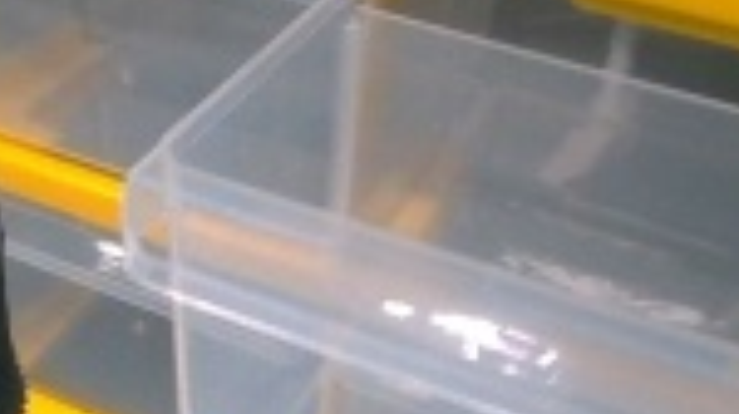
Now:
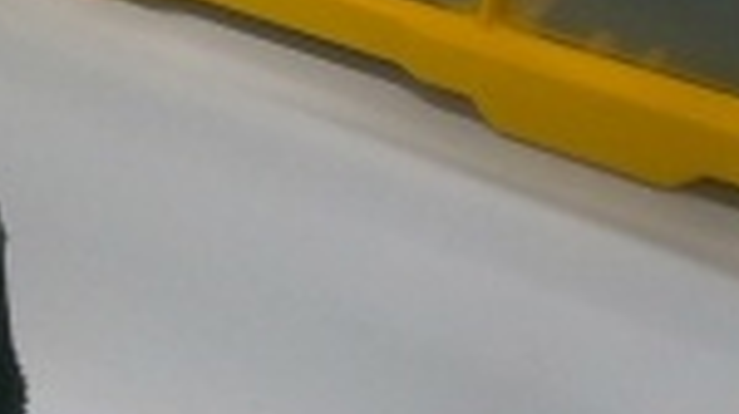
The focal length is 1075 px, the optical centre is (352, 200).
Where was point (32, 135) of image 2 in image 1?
out of view
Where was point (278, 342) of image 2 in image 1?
out of view
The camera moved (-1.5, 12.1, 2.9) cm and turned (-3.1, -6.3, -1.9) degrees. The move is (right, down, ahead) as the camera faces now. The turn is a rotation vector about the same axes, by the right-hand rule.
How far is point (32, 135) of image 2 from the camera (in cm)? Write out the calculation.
Same point in image 1: out of view, so can't triangulate
Estimated depth ≈ 28.3 cm
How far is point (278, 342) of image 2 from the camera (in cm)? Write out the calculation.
Same point in image 1: out of view, so can't triangulate
Estimated depth ≈ 22.8 cm
